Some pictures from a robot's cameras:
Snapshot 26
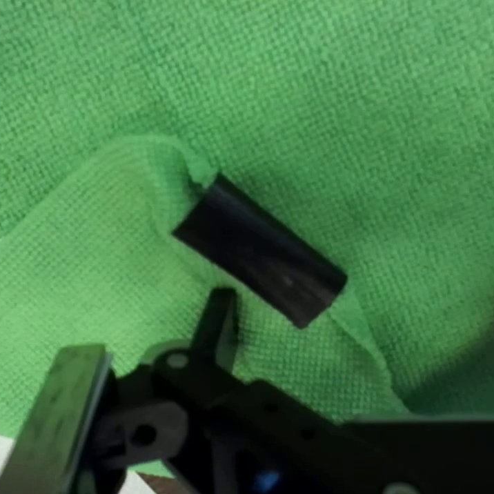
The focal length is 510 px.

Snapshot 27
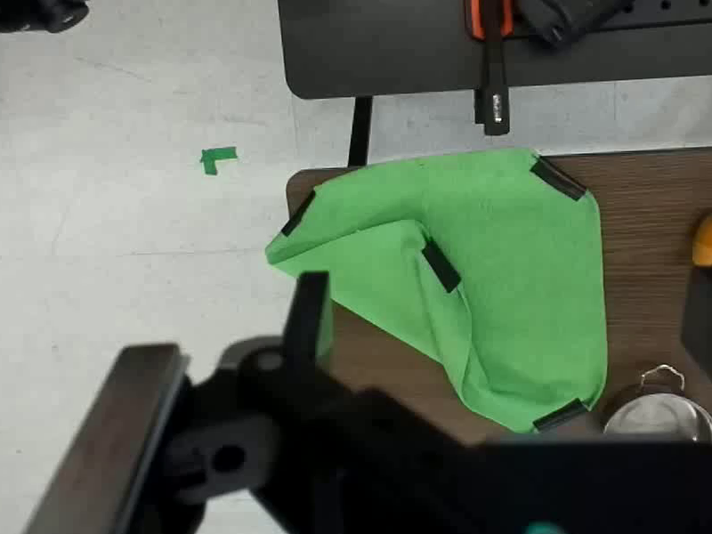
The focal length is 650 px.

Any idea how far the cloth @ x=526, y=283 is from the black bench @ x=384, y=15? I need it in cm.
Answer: 25.4
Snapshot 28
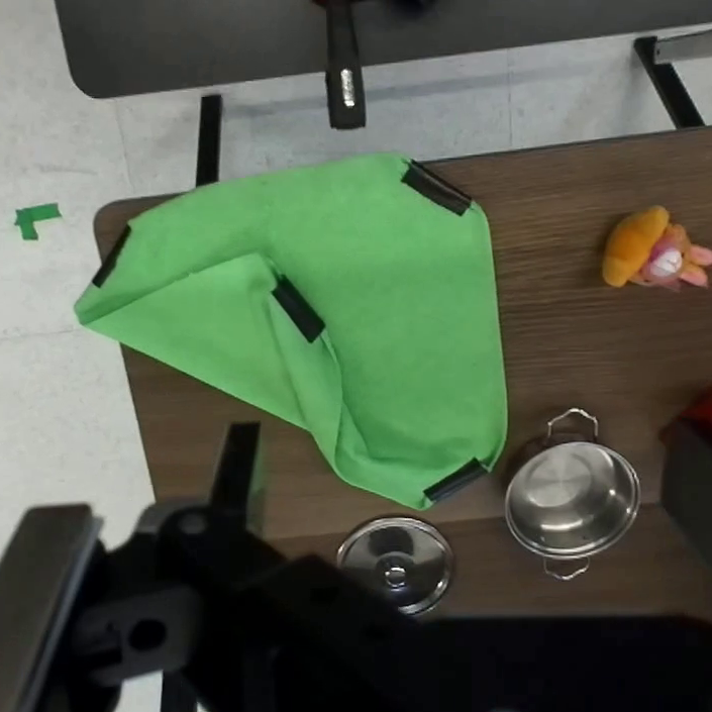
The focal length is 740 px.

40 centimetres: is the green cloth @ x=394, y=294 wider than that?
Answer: nope
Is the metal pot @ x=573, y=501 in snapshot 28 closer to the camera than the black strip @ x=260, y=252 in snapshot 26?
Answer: nope
